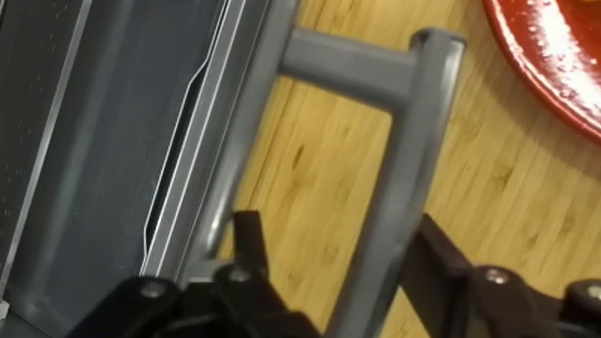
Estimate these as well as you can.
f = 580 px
How far into the scene is the grey handle bar located at (411,151), counting from the camera? Report lengths in millimetres. Return JSON.
=> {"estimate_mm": 155}
what is distance of the surface at (181,215) to the camera
Report lengths in millimetres. Return JSON.
=> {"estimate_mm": 324}
what is distance of the surface at (260,258) to the camera
Report lengths in millimetres. Return JSON.
=> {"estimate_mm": 136}
Camera distance of the surface at (421,306)? Report lengths in millimetres. Return JSON.
=> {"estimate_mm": 155}
What is the depth value of the surface at (126,78)? Report lengths in millimetres. Return JSON.
=> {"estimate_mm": 402}
More than 600 millimeters between the camera and the surface at (590,78)? Return JSON.
=> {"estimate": false}
So how far away from us is the surface at (555,65) in this picture? Report lengths in millimetres. Return JSON.
=> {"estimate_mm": 326}
What's the distance to the surface at (571,264) from the camera position? Report lengths in millimetres. Return JSON.
=> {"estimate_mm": 328}
